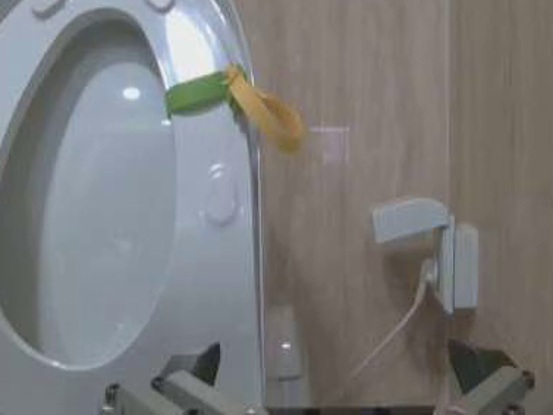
(1) does the camera sit more than 10 inches from point column 181, row 66
(Y/N)
Solution: Y
(2) Quick one: point column 473, row 166 nearer the lens than point column 148, row 151? (Y/N)
Solution: N
(3) I need to know which of point column 382, row 361 and point column 104, row 255 is farther from the camera.
Solution: Point column 382, row 361
(4) What is the distance between the camera and point column 487, row 8 in inches?
Solution: 25.7 inches
(5) Point column 512, row 41 — depth in inches?
Solution: 22.6 inches
(6) Find the distance between point column 487, row 8 and point column 473, row 166. Answer in inches.
Solution: 6.8 inches
(7) Tell me the distance between point column 181, row 66 and point column 148, row 151. Answer in inches.
Solution: 3.4 inches
